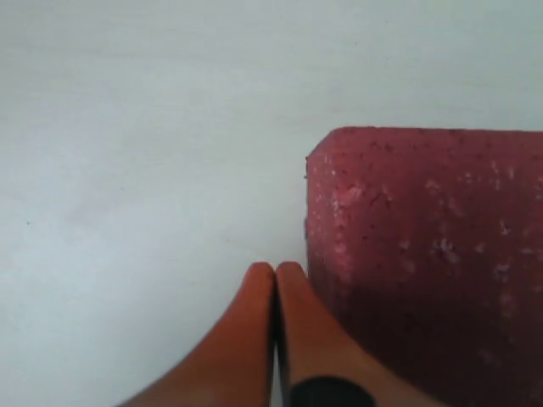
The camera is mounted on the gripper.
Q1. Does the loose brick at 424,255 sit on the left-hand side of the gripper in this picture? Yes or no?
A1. No

